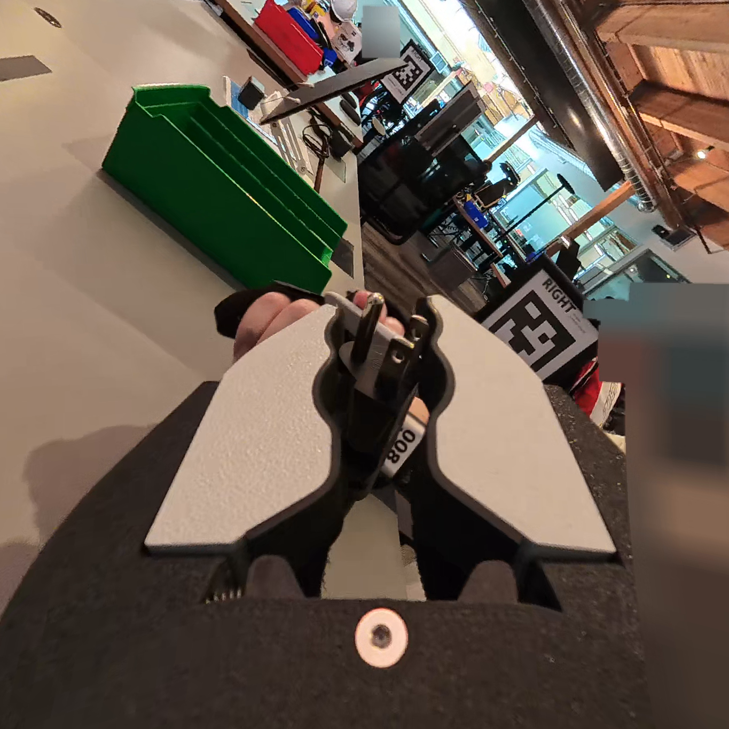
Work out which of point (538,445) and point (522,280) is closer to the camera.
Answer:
point (538,445)
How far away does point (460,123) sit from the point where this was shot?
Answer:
184 centimeters
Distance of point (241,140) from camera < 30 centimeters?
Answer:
no
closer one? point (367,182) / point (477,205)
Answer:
point (367,182)
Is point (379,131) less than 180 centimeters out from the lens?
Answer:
no
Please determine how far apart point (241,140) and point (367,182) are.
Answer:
174 centimeters
